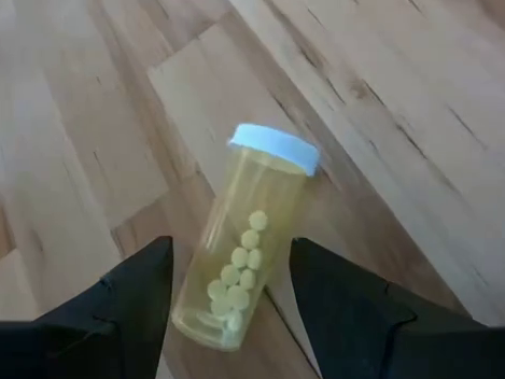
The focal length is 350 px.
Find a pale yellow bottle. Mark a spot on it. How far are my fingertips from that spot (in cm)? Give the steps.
Where the fingertips would meet: pixel (239, 254), depth: about 11.0 cm
Pale yellow bottle: pixel (272, 159), depth: about 11.2 cm
Forward = object depth - fingertip depth = 11.2 - 11.0 = 0.2 cm
Right of the fingertips: about 1.1 cm
Down from the fingertips: about -3.0 cm
Total distance = sqrt(forward^2 + right^2 + down^2) = sqrt(0.2^2 + 1.1^2 + (-3.0)^2) = 3.2 cm
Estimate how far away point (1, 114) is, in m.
0.174
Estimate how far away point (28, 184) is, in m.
0.159
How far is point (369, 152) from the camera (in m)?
0.111
